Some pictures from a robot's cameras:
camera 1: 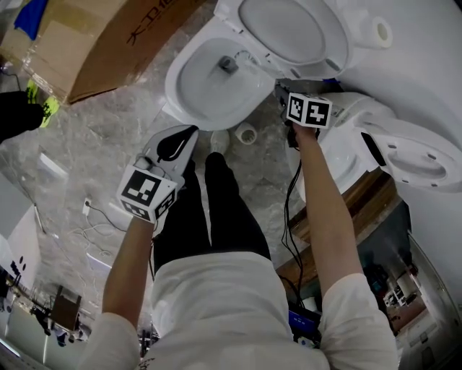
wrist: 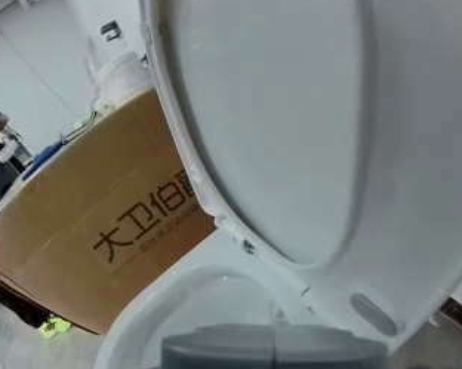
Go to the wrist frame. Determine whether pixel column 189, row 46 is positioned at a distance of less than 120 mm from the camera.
no
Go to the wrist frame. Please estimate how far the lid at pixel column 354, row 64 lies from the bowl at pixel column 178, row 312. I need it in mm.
475 mm
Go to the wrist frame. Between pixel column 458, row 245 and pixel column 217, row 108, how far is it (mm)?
217 mm
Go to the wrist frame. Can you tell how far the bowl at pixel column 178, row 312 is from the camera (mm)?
408 mm
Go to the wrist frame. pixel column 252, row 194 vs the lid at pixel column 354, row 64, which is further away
pixel column 252, row 194
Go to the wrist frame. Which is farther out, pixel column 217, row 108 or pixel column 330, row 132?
pixel column 217, row 108
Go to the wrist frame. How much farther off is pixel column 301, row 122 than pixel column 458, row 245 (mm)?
71 mm
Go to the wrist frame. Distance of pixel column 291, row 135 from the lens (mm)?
141 mm
